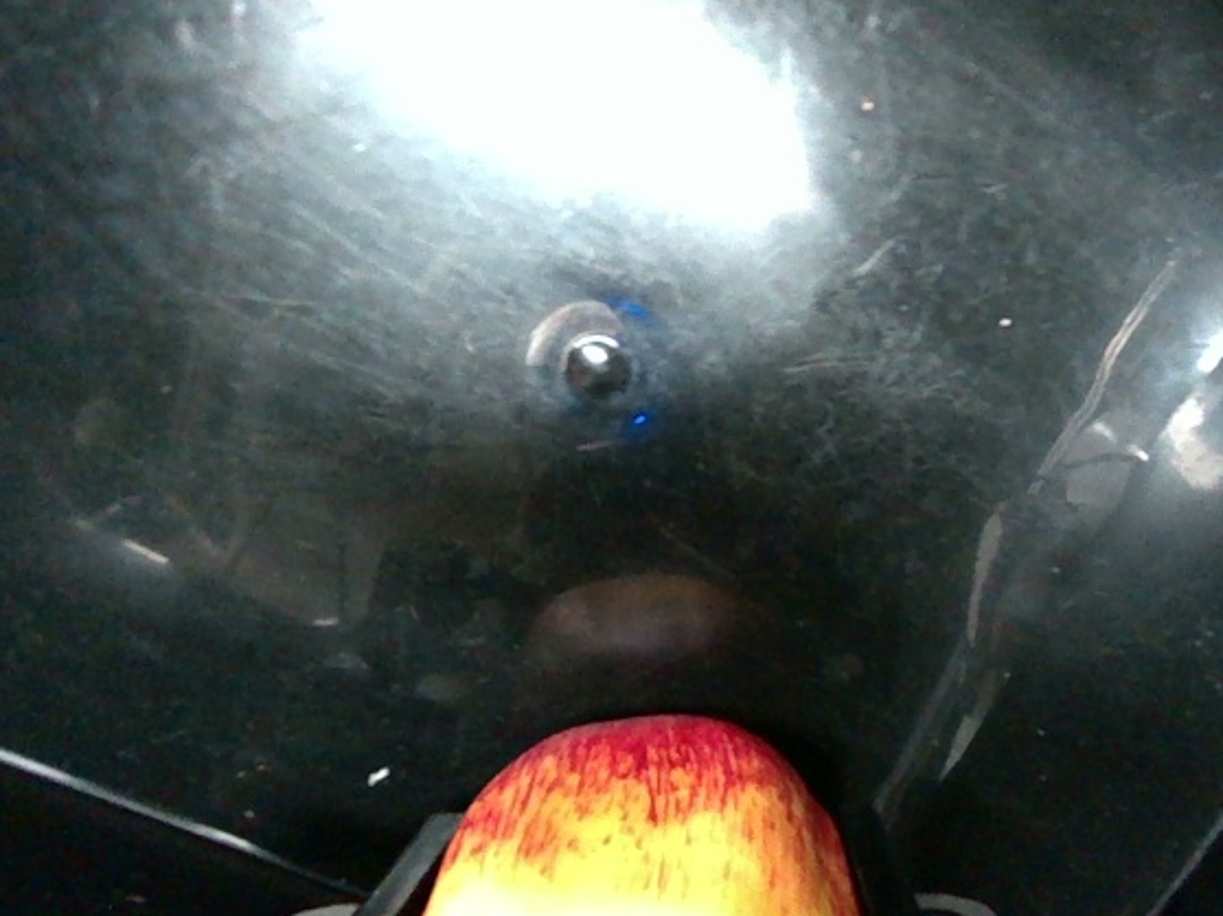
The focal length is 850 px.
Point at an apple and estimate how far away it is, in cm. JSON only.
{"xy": [645, 882], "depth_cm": 11.4}
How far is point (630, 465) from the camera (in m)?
0.14
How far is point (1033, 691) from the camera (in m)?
0.16
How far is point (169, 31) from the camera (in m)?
0.12
